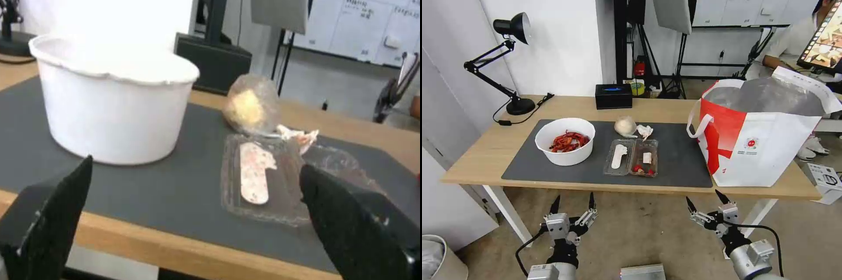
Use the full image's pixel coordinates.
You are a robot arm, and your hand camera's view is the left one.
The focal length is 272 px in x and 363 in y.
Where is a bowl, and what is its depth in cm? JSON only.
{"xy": [117, 113], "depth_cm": 30.2}
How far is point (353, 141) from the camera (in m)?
0.622
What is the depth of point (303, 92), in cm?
306.8
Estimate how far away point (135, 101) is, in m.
0.299
